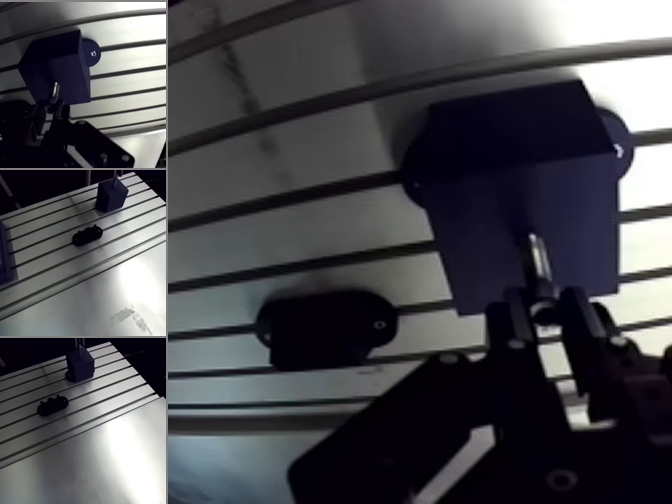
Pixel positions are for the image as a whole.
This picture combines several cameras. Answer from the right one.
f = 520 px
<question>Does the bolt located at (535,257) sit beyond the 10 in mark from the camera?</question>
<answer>Nope.</answer>
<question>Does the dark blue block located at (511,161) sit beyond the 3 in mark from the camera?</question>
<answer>Yep.</answer>
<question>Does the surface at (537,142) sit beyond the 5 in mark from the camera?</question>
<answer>Yep.</answer>
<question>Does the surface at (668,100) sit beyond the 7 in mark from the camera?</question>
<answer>Yep.</answer>
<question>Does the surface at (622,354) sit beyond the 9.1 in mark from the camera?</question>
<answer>Nope.</answer>
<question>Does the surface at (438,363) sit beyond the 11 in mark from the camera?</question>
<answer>Nope.</answer>
